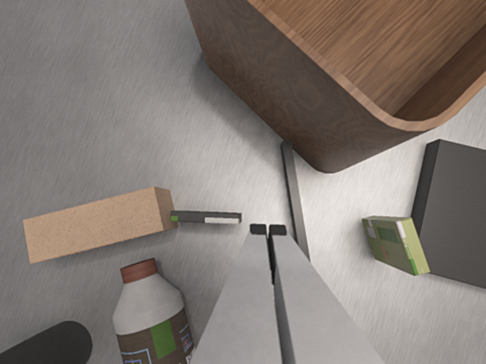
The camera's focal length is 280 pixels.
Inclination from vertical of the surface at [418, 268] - 89°
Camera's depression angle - 84°
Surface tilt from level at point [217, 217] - 2°
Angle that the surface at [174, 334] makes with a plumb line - 37°
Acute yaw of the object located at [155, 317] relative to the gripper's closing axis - 71°
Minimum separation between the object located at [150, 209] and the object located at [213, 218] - 0.7 cm
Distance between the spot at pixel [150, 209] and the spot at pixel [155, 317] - 8.5 cm
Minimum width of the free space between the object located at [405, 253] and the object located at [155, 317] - 18.1 cm
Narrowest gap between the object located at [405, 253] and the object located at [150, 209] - 18.0 cm
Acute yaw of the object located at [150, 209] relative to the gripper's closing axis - 16°
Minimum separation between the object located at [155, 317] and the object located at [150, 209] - 2.2 cm
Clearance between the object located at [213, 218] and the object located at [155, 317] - 3.8 cm
